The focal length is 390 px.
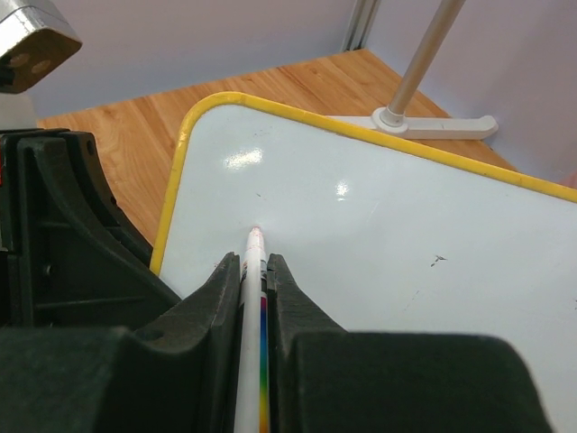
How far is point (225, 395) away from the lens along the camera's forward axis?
0.091 m

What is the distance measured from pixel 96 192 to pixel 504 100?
0.623 metres

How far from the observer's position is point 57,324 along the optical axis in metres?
0.179

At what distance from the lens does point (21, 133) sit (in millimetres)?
156

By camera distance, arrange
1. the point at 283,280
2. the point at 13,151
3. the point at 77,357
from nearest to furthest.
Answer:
the point at 77,357 < the point at 283,280 < the point at 13,151

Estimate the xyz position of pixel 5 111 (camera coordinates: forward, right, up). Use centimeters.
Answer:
(16.8, -12.8, 4.7)

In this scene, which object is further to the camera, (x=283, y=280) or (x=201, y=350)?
(x=283, y=280)

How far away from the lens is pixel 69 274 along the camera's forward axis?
0.577ft

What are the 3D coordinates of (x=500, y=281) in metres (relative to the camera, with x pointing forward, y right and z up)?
(0.190, 0.102, -0.031)

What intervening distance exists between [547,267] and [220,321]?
171mm

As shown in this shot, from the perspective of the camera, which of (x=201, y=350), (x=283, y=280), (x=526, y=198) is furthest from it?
(x=526, y=198)

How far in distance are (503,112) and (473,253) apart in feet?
1.724

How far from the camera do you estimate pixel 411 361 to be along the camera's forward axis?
0.110ft

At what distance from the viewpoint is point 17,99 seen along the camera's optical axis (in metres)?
0.176

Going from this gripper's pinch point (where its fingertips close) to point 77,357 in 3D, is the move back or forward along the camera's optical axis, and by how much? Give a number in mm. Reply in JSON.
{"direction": "back", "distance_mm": 116}

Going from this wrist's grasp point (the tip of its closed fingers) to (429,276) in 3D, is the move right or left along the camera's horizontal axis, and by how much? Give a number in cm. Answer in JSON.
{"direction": "right", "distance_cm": 8.1}

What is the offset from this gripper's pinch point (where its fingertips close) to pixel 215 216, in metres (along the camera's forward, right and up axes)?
(0.040, -0.024, 0.019)

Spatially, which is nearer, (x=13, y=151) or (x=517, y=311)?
(x=13, y=151)

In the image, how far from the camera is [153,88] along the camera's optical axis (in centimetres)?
60.8

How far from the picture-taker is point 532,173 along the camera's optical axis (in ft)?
2.007

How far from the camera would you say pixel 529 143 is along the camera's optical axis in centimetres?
60.1

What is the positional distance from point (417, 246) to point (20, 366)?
179 mm

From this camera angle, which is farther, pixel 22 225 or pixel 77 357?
pixel 22 225

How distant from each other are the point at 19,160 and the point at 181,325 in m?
0.122

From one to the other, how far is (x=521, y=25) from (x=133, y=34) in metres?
0.547

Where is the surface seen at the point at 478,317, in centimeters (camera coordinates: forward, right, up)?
(19.3, 9.2, -4.9)

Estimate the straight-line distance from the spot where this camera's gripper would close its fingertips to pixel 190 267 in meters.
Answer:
0.060
